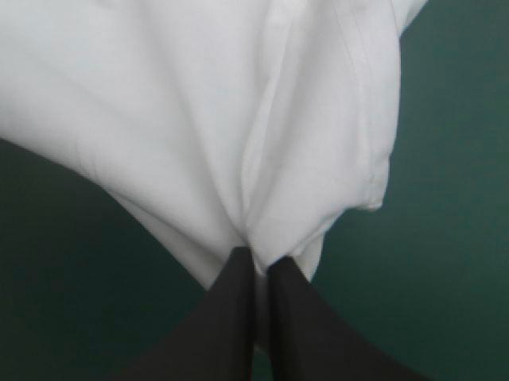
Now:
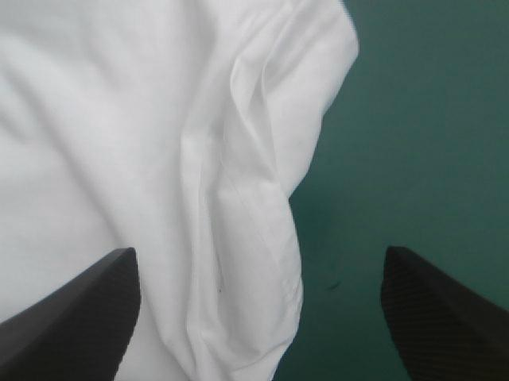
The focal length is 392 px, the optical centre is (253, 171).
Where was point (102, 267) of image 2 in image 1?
on the gripper
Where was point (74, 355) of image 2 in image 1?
on the gripper
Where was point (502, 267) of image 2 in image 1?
out of view
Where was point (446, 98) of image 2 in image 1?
out of view
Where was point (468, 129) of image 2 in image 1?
out of view
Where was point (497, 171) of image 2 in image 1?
out of view
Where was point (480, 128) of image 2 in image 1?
out of view
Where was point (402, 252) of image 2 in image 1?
on the gripper
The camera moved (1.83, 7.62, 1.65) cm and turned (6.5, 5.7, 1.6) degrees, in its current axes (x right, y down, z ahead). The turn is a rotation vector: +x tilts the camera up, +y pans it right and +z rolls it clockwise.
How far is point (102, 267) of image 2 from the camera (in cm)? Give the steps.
In image 1: it moves with the camera, so can't triangulate
Estimated depth ≈ 10.4 cm
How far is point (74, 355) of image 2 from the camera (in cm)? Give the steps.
In image 1: it moves with the camera, so can't triangulate
Estimated depth ≈ 8.3 cm
